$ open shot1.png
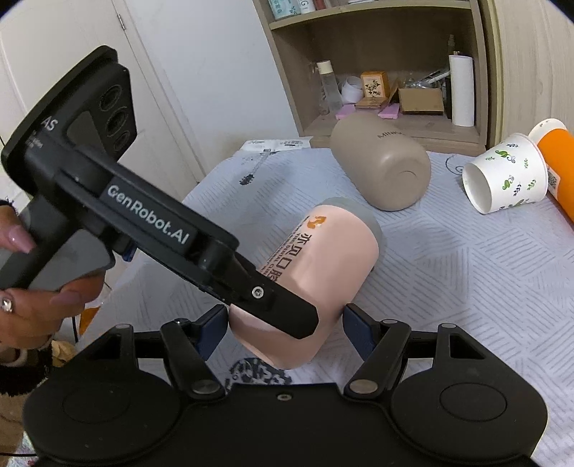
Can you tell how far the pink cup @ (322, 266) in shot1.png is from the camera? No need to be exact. approx. 15 centimetres
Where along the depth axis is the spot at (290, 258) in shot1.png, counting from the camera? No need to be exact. approx. 15 centimetres
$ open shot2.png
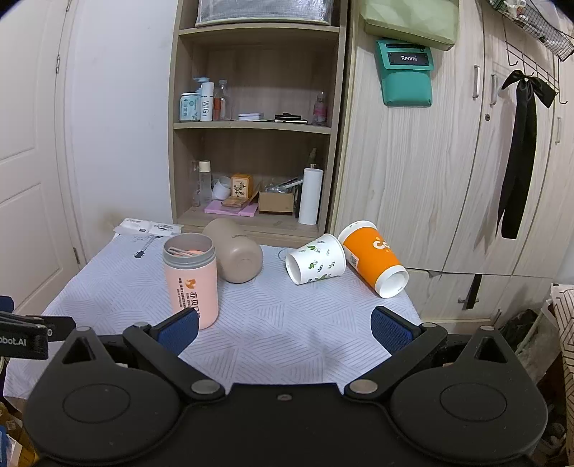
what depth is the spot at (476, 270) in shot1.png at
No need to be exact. approx. 17 centimetres
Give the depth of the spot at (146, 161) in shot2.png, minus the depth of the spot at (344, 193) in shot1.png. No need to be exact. 80 centimetres
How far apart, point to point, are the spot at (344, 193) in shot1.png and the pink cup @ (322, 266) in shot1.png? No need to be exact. approx. 16 centimetres
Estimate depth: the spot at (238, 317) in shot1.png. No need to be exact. approx. 13 centimetres
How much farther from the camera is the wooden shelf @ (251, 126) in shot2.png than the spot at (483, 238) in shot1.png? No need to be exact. 49 centimetres
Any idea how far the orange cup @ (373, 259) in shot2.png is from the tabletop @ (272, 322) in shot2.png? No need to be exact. approx. 19 centimetres
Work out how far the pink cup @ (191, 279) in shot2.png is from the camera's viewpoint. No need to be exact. approx. 27 centimetres
